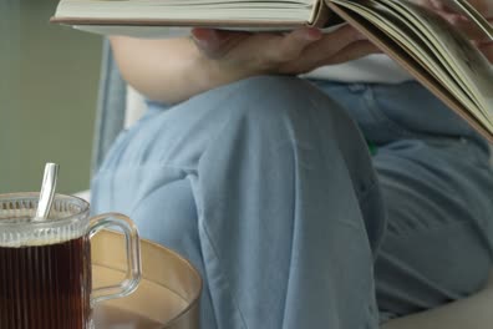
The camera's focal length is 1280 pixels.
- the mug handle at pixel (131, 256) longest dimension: 5.2cm
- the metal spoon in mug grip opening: 0.9cm
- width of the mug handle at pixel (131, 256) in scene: 3.4cm
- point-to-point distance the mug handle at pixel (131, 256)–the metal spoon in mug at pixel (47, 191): 6.8cm
